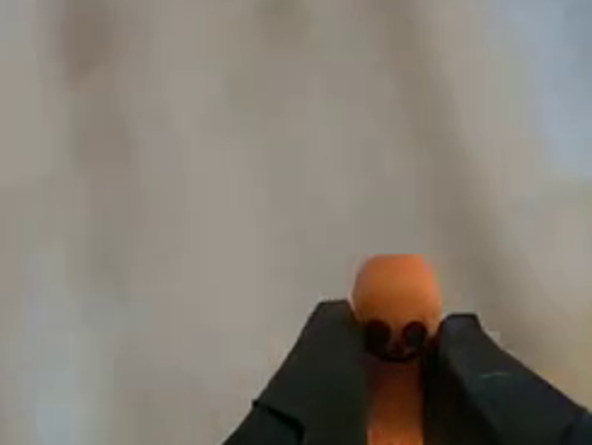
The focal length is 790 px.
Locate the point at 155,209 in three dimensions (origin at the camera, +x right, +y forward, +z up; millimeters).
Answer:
(-45, 261, 4)

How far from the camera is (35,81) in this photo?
0.264 m

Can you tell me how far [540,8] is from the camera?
0.939ft

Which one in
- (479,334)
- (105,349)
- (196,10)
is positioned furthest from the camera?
(196,10)

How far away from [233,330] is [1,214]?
83 mm

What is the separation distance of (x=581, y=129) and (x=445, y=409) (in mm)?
220

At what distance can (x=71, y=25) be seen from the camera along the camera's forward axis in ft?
0.879

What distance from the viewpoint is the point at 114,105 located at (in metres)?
0.265

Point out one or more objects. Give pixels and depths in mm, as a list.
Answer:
- small orange trinket (395, 310): 99 mm

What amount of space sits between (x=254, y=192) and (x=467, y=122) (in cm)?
8.0

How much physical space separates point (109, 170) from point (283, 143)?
0.058 meters

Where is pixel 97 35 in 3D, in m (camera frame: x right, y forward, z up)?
(-0.066, 0.268, 0.063)

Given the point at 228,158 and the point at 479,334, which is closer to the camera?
the point at 479,334

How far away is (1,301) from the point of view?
9.91 inches

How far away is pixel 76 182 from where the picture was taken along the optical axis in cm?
26.0

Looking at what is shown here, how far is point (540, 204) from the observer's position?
0.902 ft

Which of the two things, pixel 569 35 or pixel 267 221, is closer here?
pixel 267 221

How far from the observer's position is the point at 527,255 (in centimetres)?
27.1
